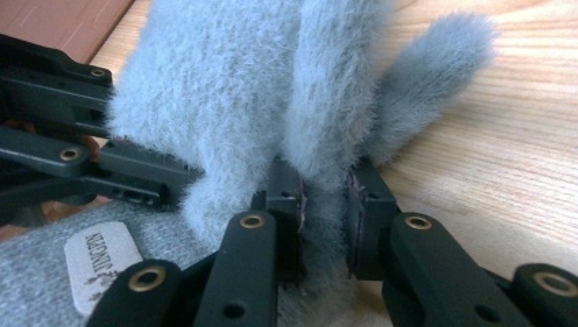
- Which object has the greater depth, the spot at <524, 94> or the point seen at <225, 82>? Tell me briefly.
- The more distant is the spot at <524, 94>.
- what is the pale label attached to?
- it's on the grey fabric at the lower left.
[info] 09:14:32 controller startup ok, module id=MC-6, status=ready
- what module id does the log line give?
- the module id is MC-6
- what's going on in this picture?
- black robotic gripper jaws are closed around part of a fuzzy blue-grey plush item above a light wooden surface, with another black gripper-like arm and some grey fabric with a pale label on the left.
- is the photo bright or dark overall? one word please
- bright
